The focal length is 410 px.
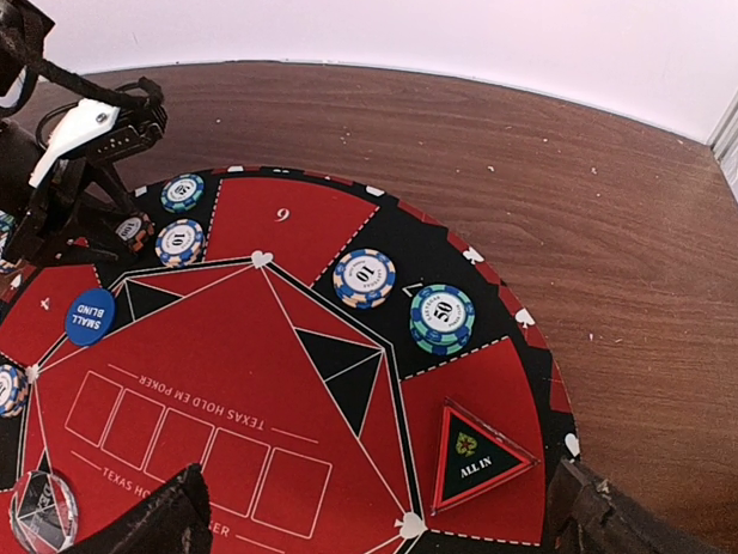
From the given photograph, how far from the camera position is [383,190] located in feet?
1.077

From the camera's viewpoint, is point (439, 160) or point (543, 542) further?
point (439, 160)

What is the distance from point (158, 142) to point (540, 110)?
1.373ft

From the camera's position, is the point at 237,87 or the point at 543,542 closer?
the point at 543,542

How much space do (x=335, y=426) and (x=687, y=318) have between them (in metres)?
0.287

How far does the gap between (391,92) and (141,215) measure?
284mm

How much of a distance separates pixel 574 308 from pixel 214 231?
27.8 cm

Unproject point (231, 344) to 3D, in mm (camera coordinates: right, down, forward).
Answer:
(-89, 43, 251)

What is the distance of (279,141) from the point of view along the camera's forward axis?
365mm

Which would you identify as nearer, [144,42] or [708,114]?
[708,114]

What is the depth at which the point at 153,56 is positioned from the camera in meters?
0.500

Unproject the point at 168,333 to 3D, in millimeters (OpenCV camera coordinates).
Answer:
(-138, 38, 254)

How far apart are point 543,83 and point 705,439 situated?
428mm

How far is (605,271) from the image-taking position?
0.938 ft

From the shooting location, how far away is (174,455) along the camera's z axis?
210mm

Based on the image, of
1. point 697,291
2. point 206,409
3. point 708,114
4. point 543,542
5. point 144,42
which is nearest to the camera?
point 543,542

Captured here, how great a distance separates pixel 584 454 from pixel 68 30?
2.795 feet

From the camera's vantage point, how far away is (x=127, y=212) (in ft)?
0.937

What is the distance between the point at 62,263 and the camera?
24.0 cm

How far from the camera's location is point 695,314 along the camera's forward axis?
0.263 meters

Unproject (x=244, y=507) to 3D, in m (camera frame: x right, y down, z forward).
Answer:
(-0.070, 0.129, 0.196)

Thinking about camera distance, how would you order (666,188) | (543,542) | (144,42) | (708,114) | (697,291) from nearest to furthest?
1. (543,542)
2. (697,291)
3. (666,188)
4. (708,114)
5. (144,42)

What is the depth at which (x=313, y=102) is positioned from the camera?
40.3 cm
